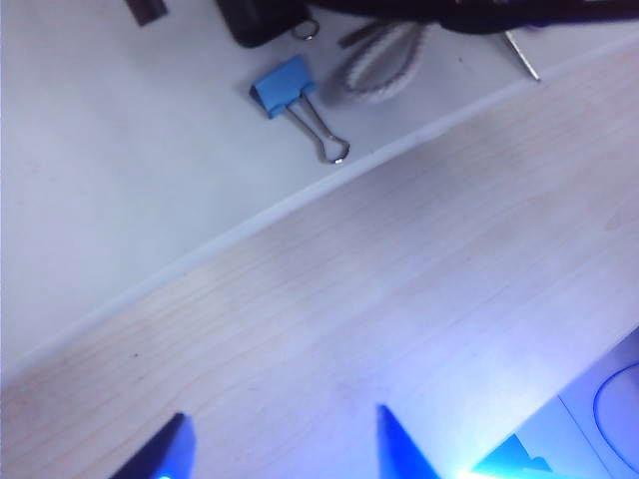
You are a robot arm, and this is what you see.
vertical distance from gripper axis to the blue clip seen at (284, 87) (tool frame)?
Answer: Up: 4.2 centimetres
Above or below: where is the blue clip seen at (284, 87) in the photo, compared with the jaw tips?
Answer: Above
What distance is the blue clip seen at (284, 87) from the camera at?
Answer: Roughly 19.5 centimetres
